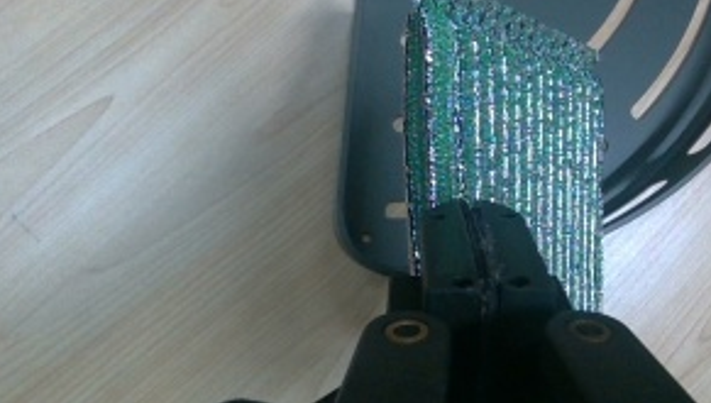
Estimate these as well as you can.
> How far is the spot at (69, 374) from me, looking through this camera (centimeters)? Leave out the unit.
23.5
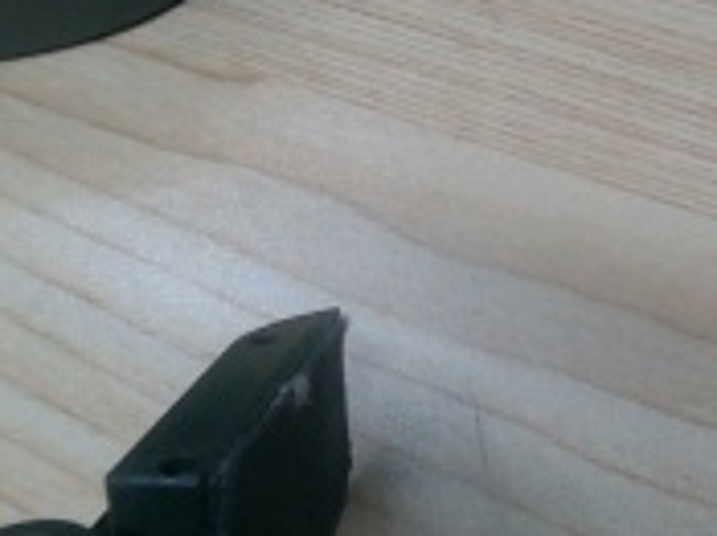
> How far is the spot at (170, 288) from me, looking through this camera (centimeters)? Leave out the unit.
15.0
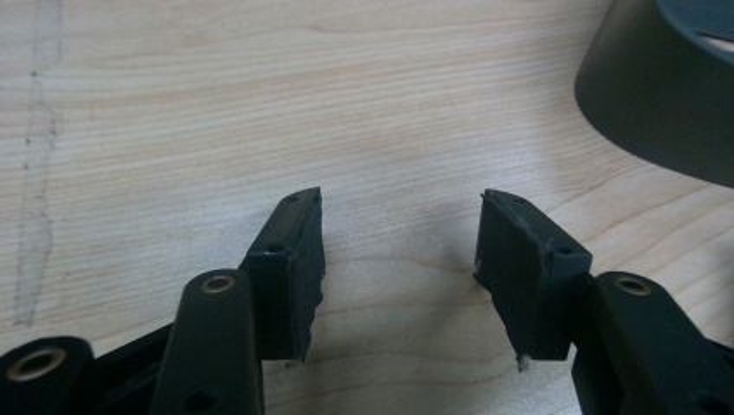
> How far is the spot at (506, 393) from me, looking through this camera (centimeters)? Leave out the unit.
9.7
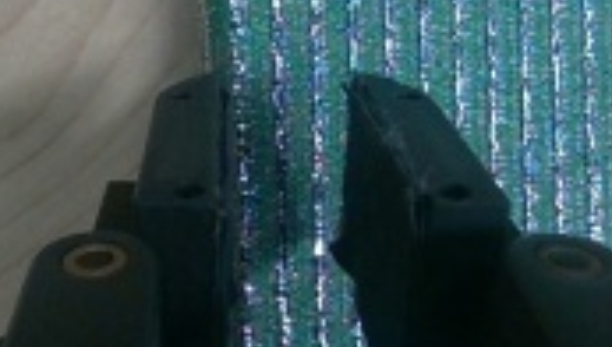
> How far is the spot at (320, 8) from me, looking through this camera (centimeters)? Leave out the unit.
11.1
